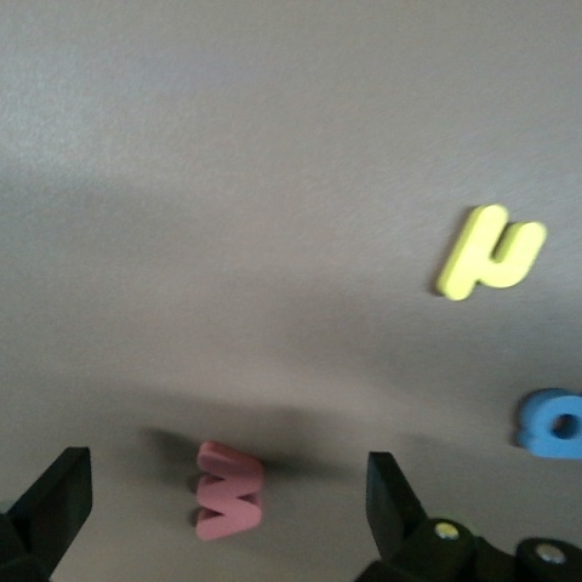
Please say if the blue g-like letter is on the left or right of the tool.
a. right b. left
a
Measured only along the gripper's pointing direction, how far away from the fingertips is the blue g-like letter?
0.7 cm
